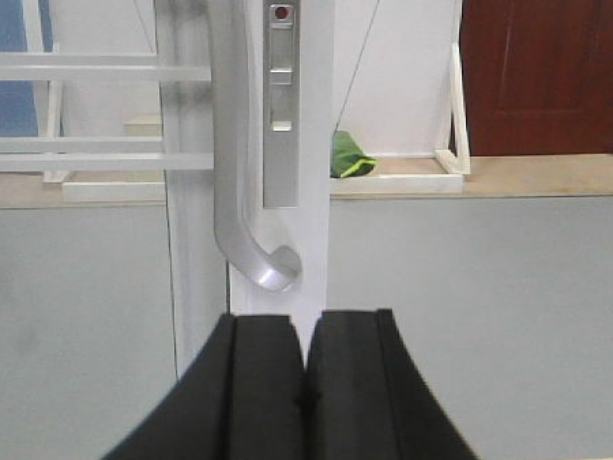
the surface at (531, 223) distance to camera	256cm.
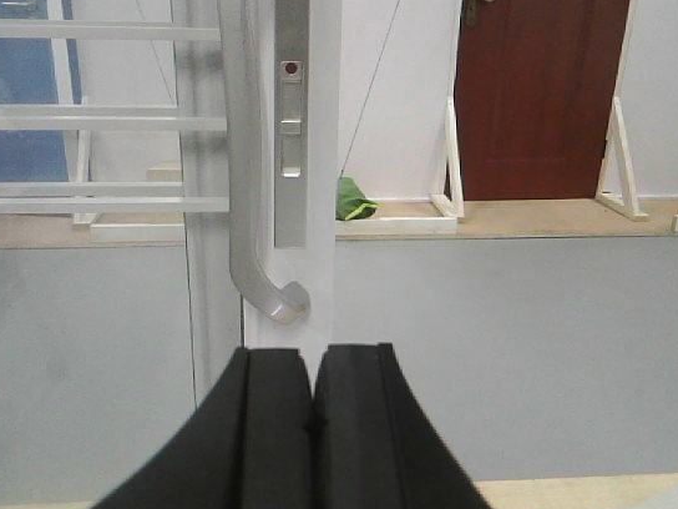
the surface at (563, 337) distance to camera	205cm.
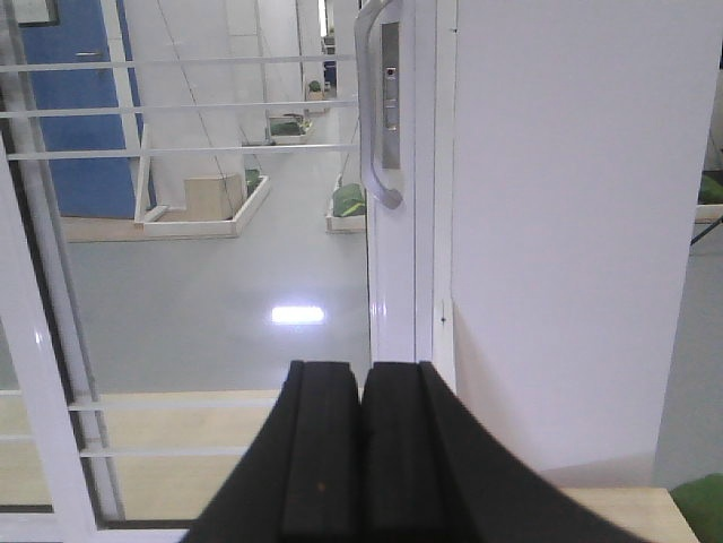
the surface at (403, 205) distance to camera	87cm.
